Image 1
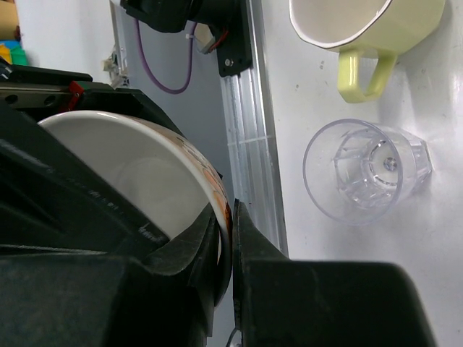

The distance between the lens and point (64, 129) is 13.1 cm.
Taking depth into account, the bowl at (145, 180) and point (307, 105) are 23.9 cm apart.
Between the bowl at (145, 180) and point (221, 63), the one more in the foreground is the bowl at (145, 180).
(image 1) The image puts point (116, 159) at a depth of 16.8 cm.
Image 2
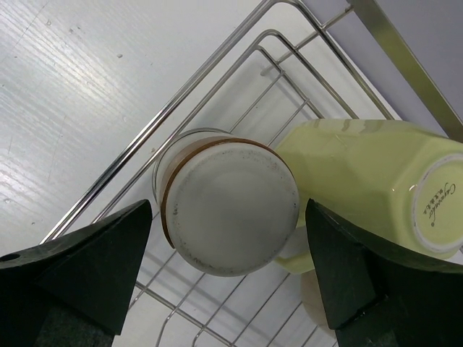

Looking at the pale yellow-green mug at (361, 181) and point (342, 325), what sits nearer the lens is point (342, 325).
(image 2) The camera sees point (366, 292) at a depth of 7.9 cm.
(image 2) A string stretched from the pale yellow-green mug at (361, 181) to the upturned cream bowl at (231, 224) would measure 6.3 cm.
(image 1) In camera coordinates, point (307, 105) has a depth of 34.8 cm.
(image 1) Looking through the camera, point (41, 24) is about 150.0 cm away.
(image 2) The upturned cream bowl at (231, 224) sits 12.8 cm from the camera.
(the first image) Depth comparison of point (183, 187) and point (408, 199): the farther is point (408, 199).
